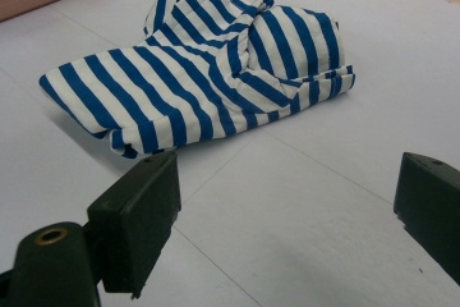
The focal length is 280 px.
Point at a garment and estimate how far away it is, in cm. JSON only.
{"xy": [237, 62], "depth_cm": 21.4}
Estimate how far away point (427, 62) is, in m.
0.260
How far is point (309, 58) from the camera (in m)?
0.218
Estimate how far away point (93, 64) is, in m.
0.209
